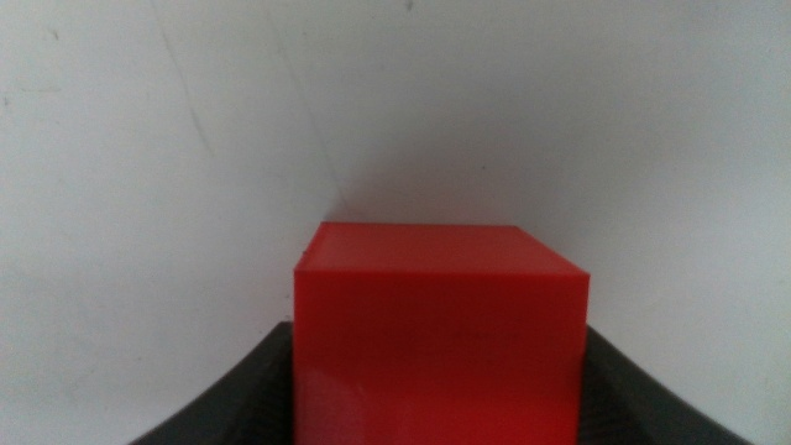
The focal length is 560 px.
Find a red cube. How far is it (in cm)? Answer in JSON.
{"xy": [440, 308], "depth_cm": 10.0}
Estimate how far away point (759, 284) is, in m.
0.151
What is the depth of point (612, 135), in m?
0.143
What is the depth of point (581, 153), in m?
0.143
